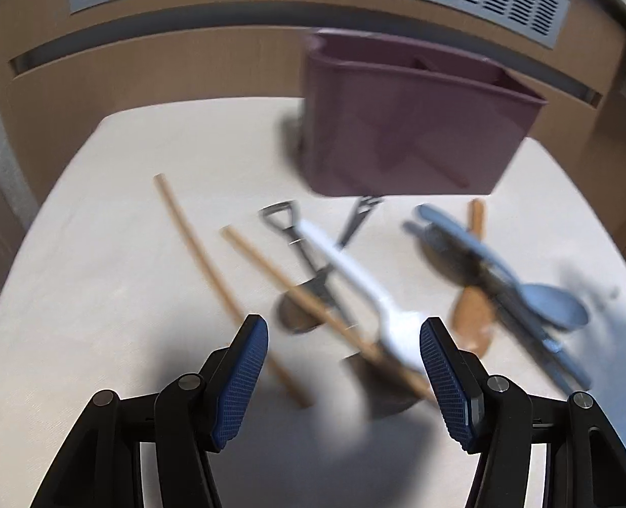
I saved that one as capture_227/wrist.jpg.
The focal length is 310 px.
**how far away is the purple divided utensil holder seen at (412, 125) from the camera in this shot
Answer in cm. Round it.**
Approximately 18 cm.

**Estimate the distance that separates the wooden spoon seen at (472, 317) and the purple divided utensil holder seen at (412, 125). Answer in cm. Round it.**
Approximately 13 cm.

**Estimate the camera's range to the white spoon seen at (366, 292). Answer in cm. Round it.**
Approximately 18 cm.

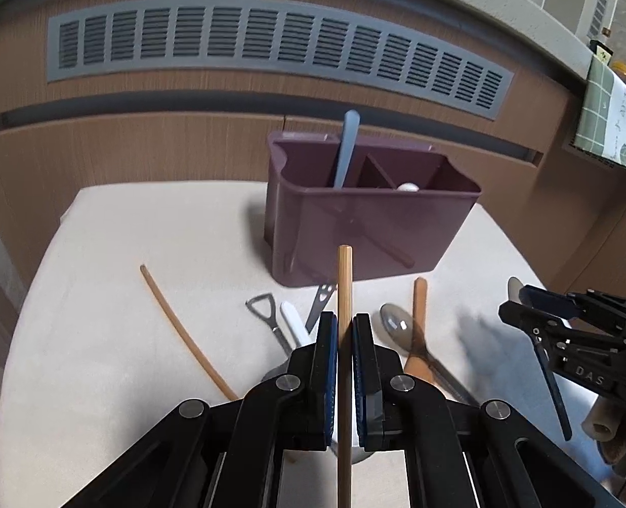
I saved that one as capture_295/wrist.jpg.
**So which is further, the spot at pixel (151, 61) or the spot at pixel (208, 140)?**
The spot at pixel (208, 140).

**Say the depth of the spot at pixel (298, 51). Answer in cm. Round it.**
Approximately 28 cm.

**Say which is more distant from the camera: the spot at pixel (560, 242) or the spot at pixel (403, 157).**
The spot at pixel (560, 242).

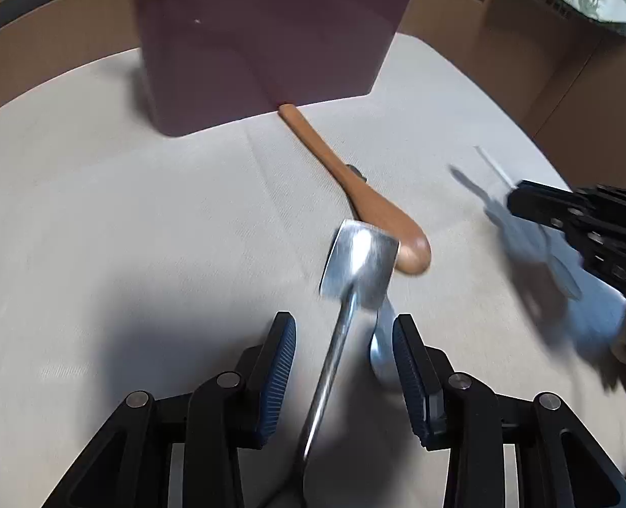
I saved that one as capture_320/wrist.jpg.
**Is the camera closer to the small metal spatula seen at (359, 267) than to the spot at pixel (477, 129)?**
Yes.

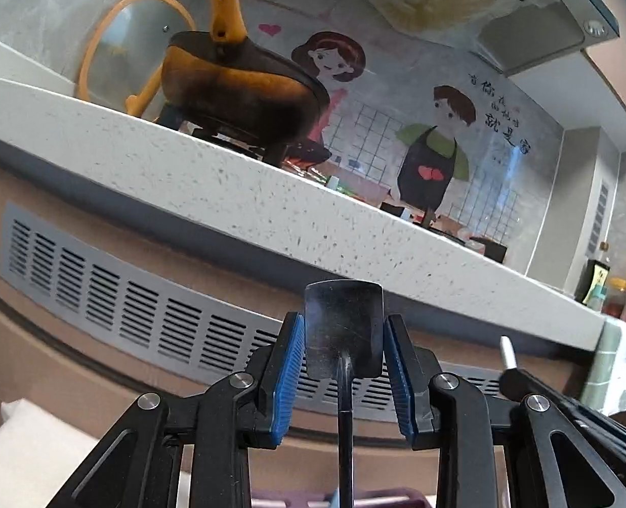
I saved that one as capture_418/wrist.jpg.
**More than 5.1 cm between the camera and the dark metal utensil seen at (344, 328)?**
Yes.

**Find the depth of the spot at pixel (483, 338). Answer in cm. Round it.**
Approximately 28 cm.

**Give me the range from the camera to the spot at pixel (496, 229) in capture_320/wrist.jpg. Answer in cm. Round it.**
Approximately 18 cm.

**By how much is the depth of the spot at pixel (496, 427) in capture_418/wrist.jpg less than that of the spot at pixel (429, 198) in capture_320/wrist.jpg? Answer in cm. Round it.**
12 cm.

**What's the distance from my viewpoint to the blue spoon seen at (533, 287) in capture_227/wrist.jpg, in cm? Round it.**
Approximately 18 cm.

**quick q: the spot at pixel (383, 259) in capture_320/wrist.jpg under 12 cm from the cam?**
No.

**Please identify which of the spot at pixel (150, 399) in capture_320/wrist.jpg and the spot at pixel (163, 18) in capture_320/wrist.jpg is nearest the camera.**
The spot at pixel (150, 399) in capture_320/wrist.jpg.

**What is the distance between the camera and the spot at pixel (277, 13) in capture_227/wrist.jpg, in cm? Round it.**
Approximately 25 cm.

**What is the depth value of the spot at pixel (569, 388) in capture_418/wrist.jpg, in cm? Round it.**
Approximately 33 cm.

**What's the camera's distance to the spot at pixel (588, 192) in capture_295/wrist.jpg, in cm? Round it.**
Approximately 50 cm.

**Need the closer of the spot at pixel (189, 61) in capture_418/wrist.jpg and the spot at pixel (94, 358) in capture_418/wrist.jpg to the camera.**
The spot at pixel (94, 358) in capture_418/wrist.jpg.

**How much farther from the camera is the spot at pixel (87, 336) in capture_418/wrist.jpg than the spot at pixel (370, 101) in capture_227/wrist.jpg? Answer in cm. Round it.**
5 cm.

